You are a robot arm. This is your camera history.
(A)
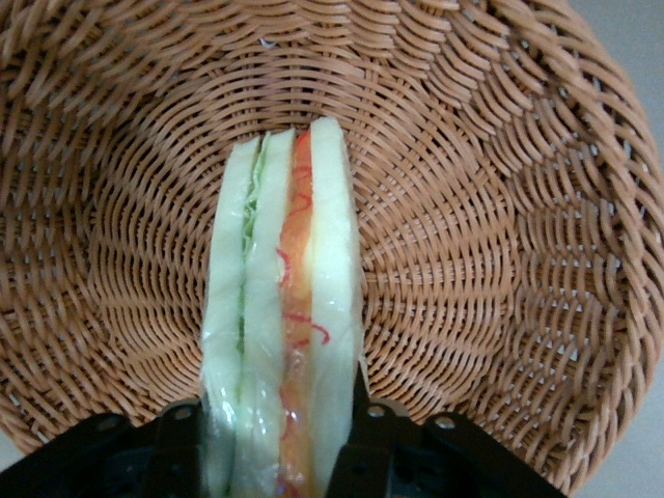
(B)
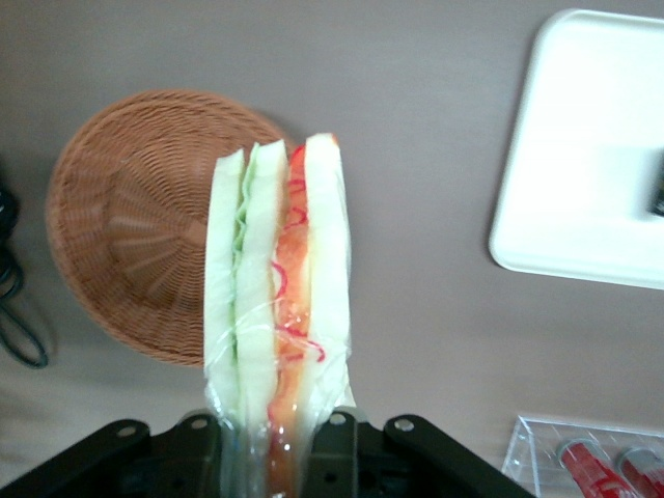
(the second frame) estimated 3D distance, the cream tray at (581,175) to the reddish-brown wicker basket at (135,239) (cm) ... 50
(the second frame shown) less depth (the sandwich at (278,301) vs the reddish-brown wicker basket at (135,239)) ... sandwich
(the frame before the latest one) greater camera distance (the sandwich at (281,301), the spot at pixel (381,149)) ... spot at pixel (381,149)
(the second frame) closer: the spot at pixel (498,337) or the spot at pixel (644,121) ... spot at pixel (644,121)
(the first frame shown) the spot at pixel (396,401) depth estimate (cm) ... 12
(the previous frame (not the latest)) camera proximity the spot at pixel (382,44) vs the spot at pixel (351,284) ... spot at pixel (351,284)
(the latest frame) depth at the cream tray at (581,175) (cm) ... 43
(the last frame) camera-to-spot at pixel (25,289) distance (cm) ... 50
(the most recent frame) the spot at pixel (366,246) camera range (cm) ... 47
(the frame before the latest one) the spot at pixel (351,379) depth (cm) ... 12
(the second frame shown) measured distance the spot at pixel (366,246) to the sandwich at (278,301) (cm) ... 35
